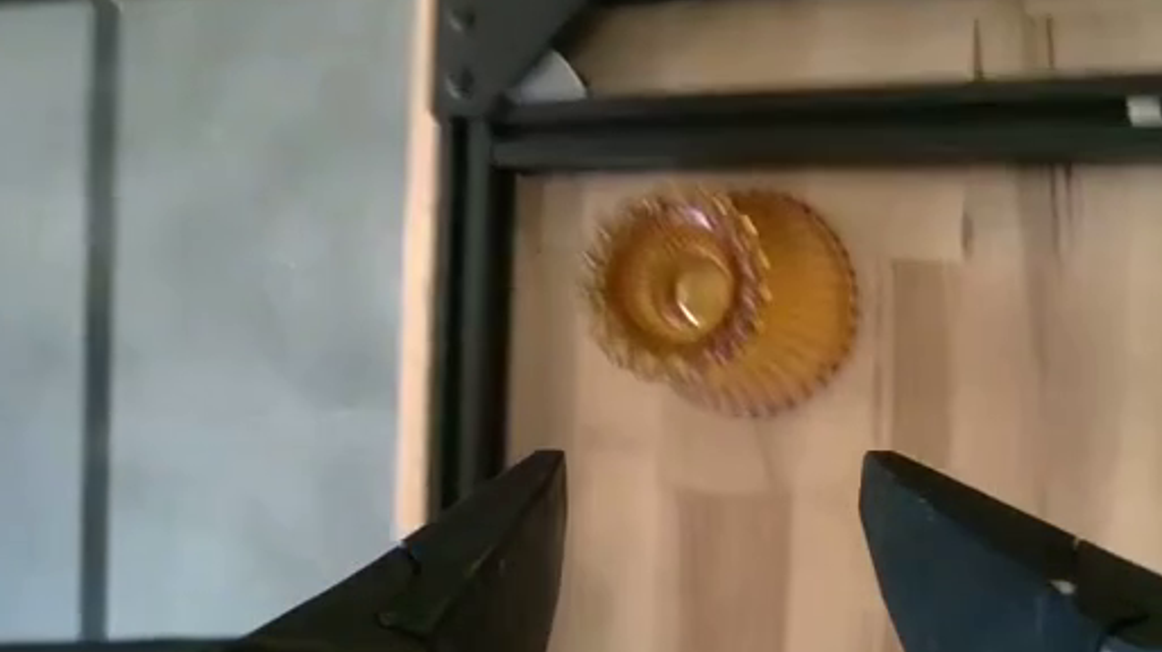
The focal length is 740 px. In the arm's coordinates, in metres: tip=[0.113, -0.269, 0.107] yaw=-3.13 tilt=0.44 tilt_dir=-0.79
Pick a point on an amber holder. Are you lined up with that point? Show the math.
Amber holder: pixel (716, 302)
Spot straight below the gripper: (815, 395)
Error right in the image ≈ -0.013 m
Error up in the image ≈ 0.026 m
Image right, in the arm's axes = (cos(yaw), sin(yaw)) = (cos(-3.13), sin(-3.13)) = (-1.000, -0.012)
Image up, in the arm's axes = (-sin(yaw), cos(yaw)) = (0.012, -1.000)
Move = error right × image right + error up × image up = -0.013 × (-1.000, -0.012) + 0.026 × (0.012, -1.000) = (0.013, -0.026) m
Target = tip + move = (0.113, -0.269) + (0.013, -0.026) = (0.126, -0.295) m
Length of the move = √(0.013² + (-0.026)²) = 0.029 m
Lined up (within 0.02 m)? 0.029 ≥ 0.02, so no
